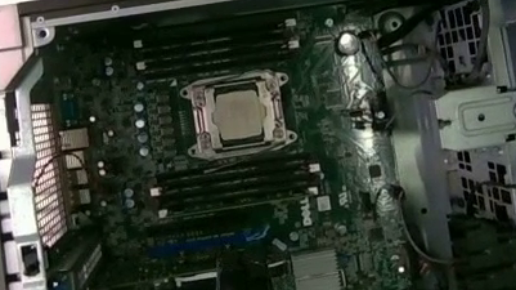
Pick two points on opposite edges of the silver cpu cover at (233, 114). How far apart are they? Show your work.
True span: about 8.3 cm
Edge pixels: (195, 121), (282, 107)
Span in pixels = sqrt((282 - 195)^2 + (121 - 107)^2) = 88 px
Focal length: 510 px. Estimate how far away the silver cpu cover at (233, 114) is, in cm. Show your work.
Depth = focal length * true span / span in pixels = 510 * 8.3 / 88 = 48.1 cm
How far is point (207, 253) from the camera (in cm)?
47.5
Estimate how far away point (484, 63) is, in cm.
42.2
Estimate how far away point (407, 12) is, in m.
0.511
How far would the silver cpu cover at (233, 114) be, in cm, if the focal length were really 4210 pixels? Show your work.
Depth = focal length * true span / span in pixels = 4210 * 8.3 / 88 = 397.1 cm
